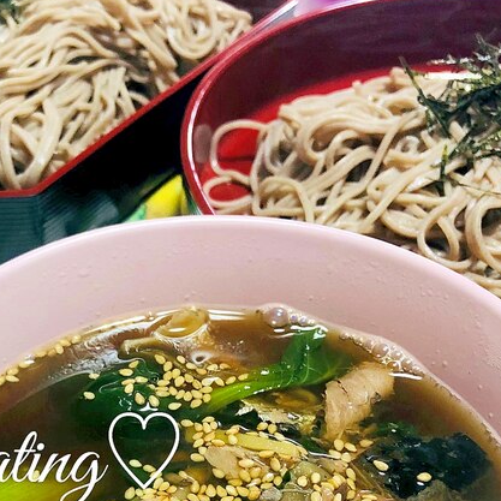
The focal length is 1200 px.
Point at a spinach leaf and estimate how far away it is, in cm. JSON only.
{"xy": [287, 370], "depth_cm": 28.6}
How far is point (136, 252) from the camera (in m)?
0.28
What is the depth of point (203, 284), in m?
0.29
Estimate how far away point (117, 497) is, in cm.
26.8
